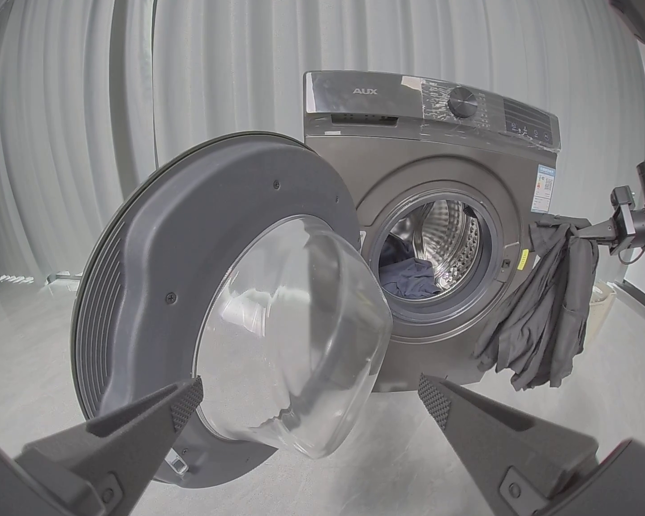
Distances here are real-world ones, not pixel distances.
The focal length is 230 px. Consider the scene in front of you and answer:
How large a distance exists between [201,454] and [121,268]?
7.83 inches

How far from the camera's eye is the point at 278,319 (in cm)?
18.6

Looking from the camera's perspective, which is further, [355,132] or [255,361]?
[355,132]

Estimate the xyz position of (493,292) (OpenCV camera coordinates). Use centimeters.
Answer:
(44.5, 8.7, 52.6)

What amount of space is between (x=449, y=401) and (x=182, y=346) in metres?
0.166

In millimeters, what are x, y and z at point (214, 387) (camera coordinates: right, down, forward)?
(-89, 109, 167)

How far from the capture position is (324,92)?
359 millimetres

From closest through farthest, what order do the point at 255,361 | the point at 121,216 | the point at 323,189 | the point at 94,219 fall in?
1. the point at 121,216
2. the point at 255,361
3. the point at 323,189
4. the point at 94,219

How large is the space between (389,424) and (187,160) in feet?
2.500

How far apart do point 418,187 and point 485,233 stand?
0.700 ft

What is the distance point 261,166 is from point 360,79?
0.322 metres

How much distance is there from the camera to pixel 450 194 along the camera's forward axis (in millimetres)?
435

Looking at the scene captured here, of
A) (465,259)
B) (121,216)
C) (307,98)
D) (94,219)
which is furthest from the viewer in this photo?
(94,219)

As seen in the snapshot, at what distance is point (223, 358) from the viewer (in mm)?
168

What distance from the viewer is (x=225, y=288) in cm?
17.2

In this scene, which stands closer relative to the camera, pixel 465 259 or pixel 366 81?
pixel 366 81

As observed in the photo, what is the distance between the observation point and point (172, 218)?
0.407 feet

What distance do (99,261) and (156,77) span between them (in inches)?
46.19

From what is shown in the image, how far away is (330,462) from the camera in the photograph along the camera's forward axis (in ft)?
1.552

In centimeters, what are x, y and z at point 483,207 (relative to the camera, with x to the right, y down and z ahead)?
(34.6, -11.0, 44.2)

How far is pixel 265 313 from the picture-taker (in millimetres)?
179

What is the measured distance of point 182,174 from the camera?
13.9 cm
